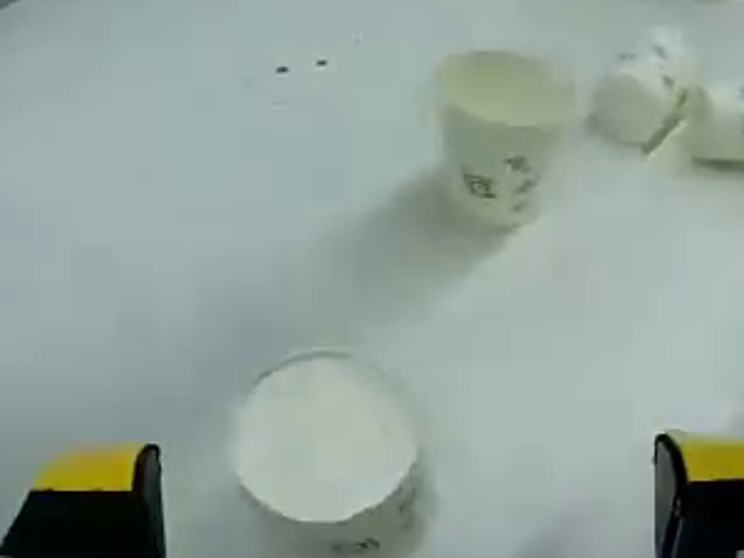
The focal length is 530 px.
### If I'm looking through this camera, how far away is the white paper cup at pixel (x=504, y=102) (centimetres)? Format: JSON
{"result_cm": 25.5}

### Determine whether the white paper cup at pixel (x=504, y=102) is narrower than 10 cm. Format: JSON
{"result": true}

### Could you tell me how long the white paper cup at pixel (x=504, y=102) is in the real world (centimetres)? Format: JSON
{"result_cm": 9.7}

